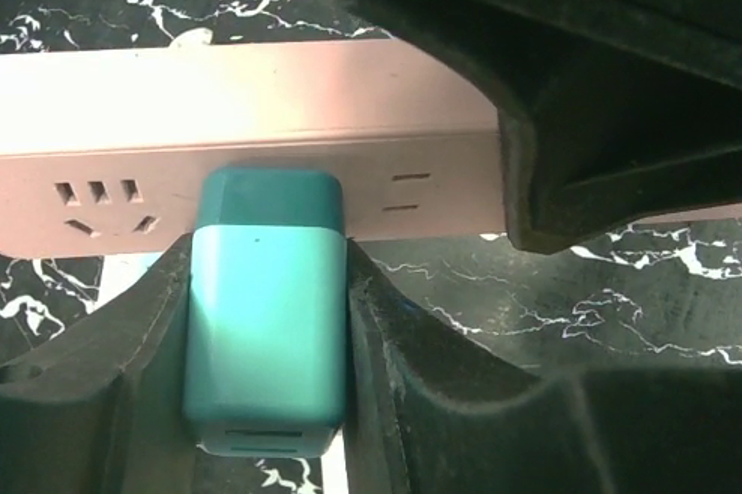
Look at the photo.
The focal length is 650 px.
What is the longest measurement of the teal plug? Roughly is fine. Use a full sentence.

The object referred to as the teal plug is roughly 5 cm long.

Estimate how far the socket at (86, 140) lies from the teal plug at (266, 340) in the physical scene. Roughly is fine. Use a full sentence.

The socket at (86, 140) lies at a distance from the teal plug at (266, 340) of about 5 cm.

Report the depth value at the socket at (86, 140). Roughly is fine. Use a full sentence.

From the lens, the socket at (86, 140) is about 12 cm away.

Planning a pinch grasp: is the teal plug narrower than the 1 cm finger gap? Yes or no?

no

